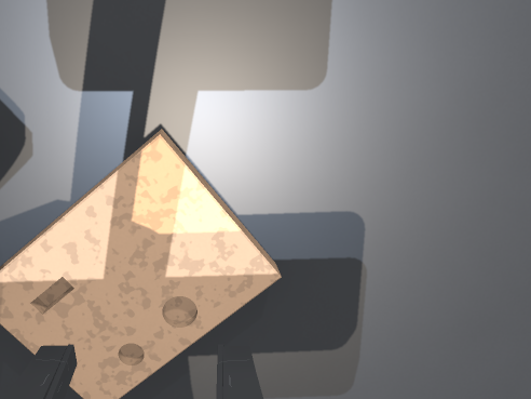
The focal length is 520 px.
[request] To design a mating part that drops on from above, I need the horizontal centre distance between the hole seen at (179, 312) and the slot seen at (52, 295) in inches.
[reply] 1.3
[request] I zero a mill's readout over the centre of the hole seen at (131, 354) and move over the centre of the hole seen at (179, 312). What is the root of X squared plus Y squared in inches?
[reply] 0.7
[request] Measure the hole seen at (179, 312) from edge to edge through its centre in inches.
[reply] 0.4
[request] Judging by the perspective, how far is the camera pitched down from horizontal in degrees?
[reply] 72
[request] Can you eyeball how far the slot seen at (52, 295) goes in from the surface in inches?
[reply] 0.2
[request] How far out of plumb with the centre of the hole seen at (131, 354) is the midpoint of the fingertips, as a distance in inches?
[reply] 0.7
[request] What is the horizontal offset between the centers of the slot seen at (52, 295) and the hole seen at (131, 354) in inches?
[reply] 1.1
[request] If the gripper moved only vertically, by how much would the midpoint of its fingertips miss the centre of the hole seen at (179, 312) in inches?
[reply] 0.3
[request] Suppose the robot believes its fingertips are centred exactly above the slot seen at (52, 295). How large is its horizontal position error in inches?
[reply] 1.1
